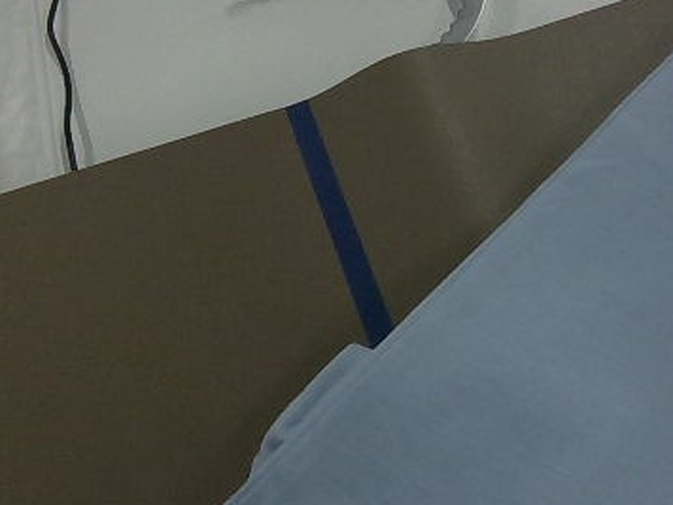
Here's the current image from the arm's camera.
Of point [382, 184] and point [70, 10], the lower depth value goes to point [382, 184].
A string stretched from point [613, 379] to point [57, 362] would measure 7.8 in.
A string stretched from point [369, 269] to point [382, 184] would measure 1.5 in.
